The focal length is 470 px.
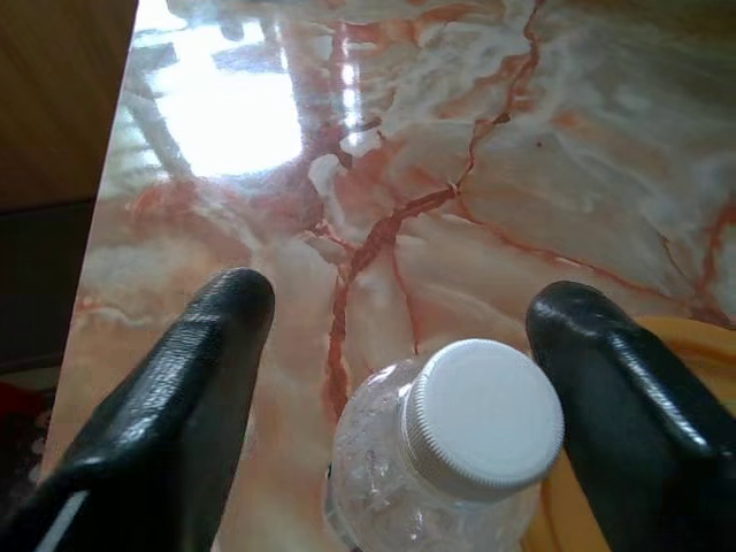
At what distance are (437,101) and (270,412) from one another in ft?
0.776

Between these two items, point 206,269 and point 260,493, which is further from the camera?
point 206,269

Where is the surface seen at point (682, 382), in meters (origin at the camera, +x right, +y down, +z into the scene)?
(0.044, 0.015, 0.065)

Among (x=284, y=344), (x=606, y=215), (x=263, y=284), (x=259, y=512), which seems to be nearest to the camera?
(x=263, y=284)

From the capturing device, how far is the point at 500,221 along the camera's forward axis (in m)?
0.269

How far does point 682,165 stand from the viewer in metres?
0.291

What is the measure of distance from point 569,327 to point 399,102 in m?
0.273

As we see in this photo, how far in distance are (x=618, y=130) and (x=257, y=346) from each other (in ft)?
1.006

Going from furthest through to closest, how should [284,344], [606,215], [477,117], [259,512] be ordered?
[477,117] > [606,215] > [284,344] > [259,512]

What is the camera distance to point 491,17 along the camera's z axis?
1.256ft

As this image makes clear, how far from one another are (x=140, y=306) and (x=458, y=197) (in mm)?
185

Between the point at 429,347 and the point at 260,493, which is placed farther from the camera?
the point at 429,347

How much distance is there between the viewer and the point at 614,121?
0.314 m

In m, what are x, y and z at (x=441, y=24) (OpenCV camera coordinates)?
(0.057, -0.204, 0.379)

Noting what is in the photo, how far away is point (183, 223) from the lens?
267 mm

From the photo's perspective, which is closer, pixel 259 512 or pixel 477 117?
pixel 259 512

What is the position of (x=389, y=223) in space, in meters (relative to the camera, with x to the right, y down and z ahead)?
(0.010, -0.029, 0.269)

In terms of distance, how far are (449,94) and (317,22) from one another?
5.46 inches

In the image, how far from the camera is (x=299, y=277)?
24.5 cm

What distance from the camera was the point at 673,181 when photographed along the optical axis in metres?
0.284

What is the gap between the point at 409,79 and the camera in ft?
1.115

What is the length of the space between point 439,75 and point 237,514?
0.307m

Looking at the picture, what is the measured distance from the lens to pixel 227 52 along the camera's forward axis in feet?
1.195
